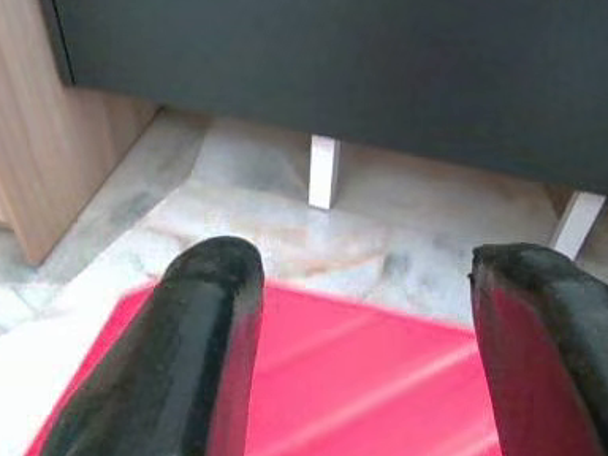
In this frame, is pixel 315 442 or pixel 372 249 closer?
pixel 315 442

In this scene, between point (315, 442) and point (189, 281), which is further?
point (315, 442)

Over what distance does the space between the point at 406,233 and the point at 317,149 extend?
0.663 feet

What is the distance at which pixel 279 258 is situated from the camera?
0.991m

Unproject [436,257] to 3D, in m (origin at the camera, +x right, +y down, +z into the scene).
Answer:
(0.210, 0.048, 1.006)

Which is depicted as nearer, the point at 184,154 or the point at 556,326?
the point at 556,326

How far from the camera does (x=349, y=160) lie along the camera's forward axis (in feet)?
3.853

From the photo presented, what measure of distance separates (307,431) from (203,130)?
0.969 m

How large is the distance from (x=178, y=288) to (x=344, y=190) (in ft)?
3.419

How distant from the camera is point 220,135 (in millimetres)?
1218

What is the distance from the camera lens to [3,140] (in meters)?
0.830

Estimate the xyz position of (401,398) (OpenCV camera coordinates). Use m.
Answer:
(0.051, 0.090, 0.333)

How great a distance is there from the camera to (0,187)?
0.853 meters

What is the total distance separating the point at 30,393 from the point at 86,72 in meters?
0.435

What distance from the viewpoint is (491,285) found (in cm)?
9.2

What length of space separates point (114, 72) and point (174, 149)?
0.307 m

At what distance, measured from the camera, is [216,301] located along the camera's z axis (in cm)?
7.4

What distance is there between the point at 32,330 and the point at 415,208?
2.047 feet

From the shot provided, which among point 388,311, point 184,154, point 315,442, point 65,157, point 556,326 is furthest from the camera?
point 184,154

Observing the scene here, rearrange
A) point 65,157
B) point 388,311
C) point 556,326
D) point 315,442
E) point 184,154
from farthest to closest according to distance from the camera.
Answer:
1. point 184,154
2. point 65,157
3. point 388,311
4. point 315,442
5. point 556,326

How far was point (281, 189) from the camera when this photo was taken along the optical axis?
43.80 inches

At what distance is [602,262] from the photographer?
39.79 inches

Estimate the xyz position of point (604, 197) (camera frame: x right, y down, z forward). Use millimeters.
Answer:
(414, -42, 865)
